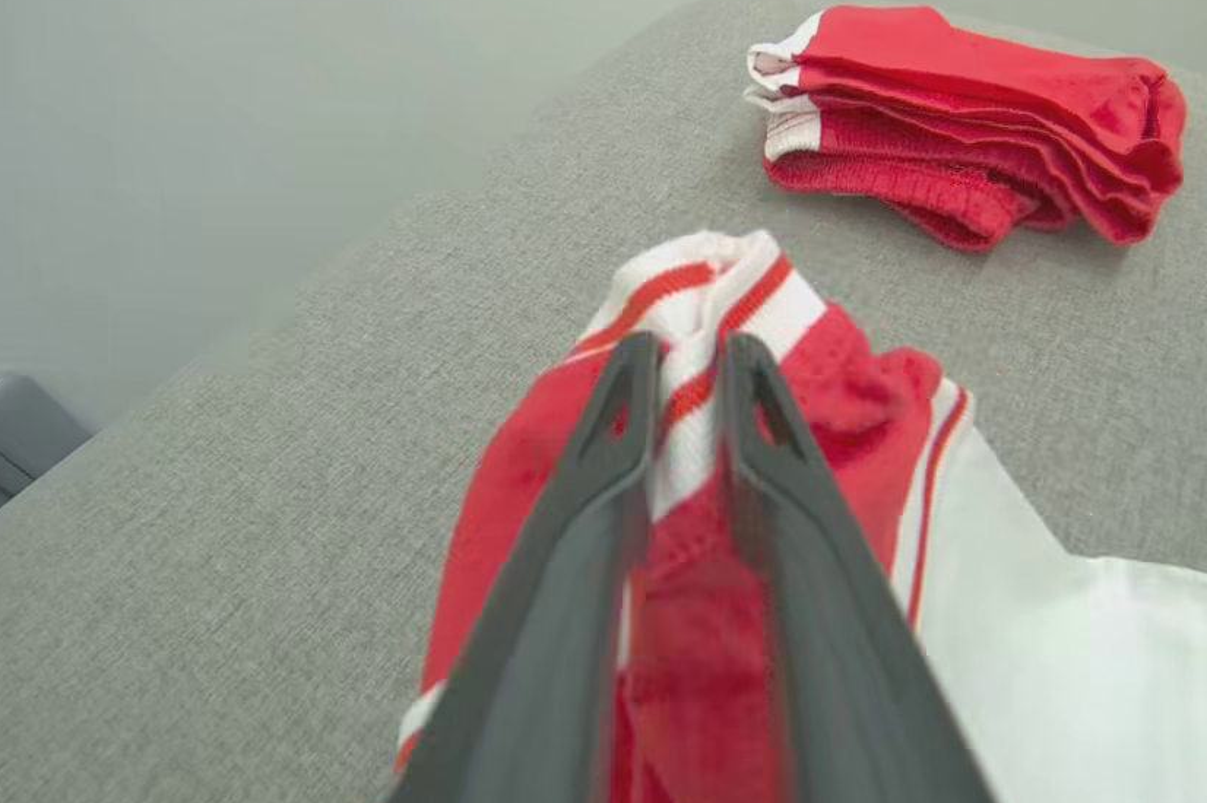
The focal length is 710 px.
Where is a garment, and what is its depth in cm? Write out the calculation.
Location: (984, 130)
Endpoints: (751, 82), (1179, 184)
Apparent size = sqrt((1179 - 751)^2 + (184 - 82)^2) = 440 px
Actual size: about 15.4 cm
Depth = focal length * actual size / apparent size = 710 * 15.4 / 440 = 24.9 cm
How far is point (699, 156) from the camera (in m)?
0.320
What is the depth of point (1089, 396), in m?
0.224
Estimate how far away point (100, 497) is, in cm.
22.4
